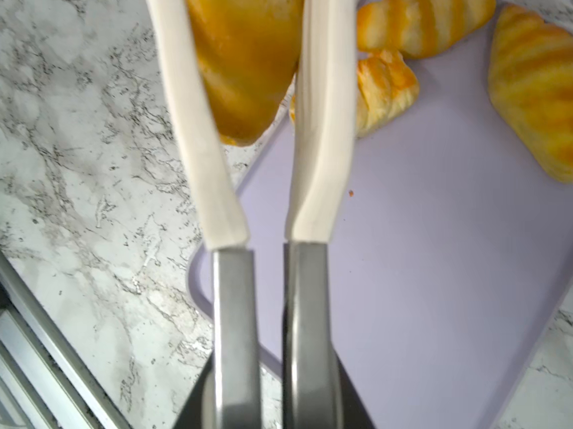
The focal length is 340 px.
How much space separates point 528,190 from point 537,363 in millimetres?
130

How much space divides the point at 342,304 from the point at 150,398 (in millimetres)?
190

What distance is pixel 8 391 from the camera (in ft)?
1.098

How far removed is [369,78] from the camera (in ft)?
0.886

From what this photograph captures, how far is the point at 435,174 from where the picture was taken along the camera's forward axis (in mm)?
304

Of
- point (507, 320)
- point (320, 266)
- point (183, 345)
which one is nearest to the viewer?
point (320, 266)

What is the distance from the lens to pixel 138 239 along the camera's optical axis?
1.093 ft

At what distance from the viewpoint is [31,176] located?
35.1 cm

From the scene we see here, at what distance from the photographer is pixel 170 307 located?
32.5cm

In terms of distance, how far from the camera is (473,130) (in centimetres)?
30.3

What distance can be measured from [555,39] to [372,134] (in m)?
0.155

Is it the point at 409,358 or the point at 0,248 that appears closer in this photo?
the point at 409,358

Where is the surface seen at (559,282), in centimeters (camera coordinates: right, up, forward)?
(21.8, -4.9, 28.4)

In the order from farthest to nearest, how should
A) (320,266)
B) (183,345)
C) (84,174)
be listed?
(84,174) → (183,345) → (320,266)

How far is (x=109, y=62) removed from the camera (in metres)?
0.352

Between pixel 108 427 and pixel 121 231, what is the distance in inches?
6.48

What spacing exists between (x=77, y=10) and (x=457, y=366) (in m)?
0.513

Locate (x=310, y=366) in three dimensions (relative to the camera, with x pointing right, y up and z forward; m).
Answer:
(0.004, -0.024, 0.062)

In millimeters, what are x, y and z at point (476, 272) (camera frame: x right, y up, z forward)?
(159, -43, 294)

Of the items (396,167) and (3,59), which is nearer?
(396,167)

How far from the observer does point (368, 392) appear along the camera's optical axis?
0.298m

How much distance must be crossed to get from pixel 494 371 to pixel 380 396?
9.1 cm

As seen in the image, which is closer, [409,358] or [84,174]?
[409,358]
